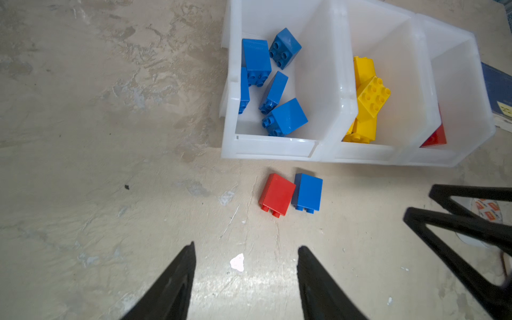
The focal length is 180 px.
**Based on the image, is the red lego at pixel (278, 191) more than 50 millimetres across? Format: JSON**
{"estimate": false}

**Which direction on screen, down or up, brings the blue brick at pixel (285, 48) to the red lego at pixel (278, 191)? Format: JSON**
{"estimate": "down"}

